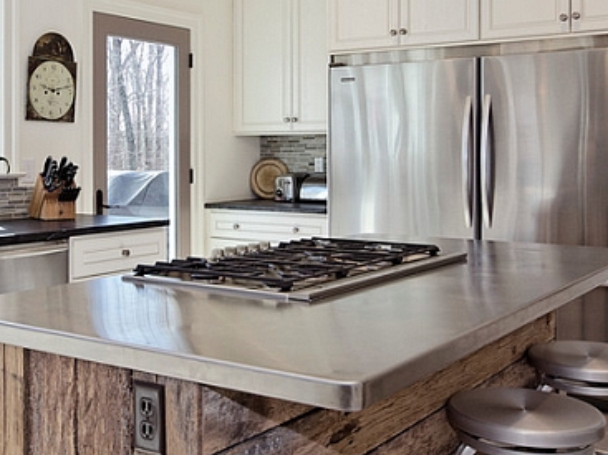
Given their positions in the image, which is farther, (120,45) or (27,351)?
(120,45)

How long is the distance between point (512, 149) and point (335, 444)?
2.53 metres

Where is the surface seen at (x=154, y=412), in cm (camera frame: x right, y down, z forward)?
(-26, 31, 142)

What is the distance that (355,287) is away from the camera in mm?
1891

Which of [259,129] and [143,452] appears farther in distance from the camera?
[259,129]

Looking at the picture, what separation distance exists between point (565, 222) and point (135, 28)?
2581 mm

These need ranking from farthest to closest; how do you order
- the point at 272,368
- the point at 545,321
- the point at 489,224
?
the point at 489,224 → the point at 545,321 → the point at 272,368

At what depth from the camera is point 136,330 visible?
143cm

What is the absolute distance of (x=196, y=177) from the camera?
5.26 m

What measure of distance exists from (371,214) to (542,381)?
1.85 m

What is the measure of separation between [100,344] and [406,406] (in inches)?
41.5

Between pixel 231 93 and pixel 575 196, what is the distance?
2.47 m

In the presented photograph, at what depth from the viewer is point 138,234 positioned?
387 cm

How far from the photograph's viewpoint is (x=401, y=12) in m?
4.33

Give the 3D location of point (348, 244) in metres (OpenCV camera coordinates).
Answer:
(0.14, 0.05, 2.64)

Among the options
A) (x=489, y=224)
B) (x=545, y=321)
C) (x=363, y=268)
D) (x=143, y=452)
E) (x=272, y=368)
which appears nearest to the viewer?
(x=272, y=368)

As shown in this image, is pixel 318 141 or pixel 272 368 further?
pixel 318 141

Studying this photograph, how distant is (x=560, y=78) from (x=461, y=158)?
605 mm

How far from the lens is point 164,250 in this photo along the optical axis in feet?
13.2

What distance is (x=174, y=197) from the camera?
16.8 ft

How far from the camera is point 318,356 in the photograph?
1267 millimetres

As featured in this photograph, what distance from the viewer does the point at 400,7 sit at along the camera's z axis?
14.2 feet

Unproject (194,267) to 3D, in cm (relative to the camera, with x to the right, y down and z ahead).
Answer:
(-28, 10, 207)
